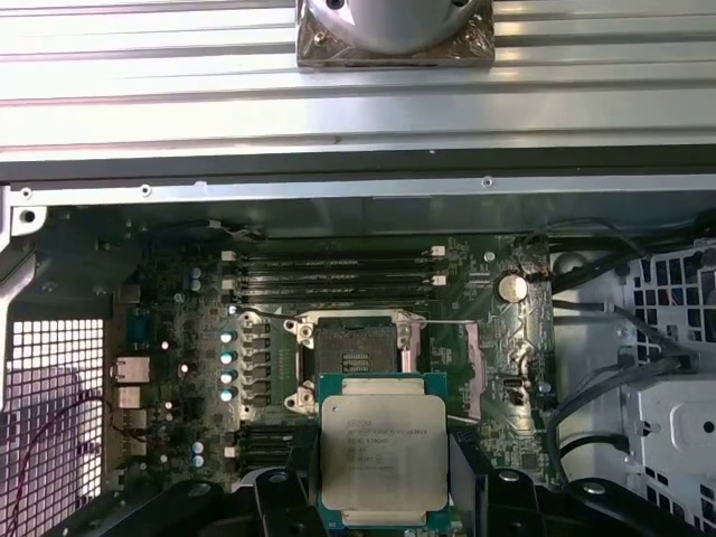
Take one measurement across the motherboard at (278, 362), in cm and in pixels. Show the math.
True size ~ 30.0 cm
Opposite edges: (119, 366), (553, 356)
Size in pixels = sqrt((553 - 119)**2 + (366 - 356)**2) = 434 px
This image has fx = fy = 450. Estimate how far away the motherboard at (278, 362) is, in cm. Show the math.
Depth = focal length * true size / size in pixels = 450 * 30.0 / 434 = 31.1 cm
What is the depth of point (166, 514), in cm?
9.7
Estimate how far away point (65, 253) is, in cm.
21.5
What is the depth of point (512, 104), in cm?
35.3
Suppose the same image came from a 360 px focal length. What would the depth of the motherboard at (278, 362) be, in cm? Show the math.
Depth = focal length * true size / size in pixels = 360 * 30.0 / 434 = 24.9 cm
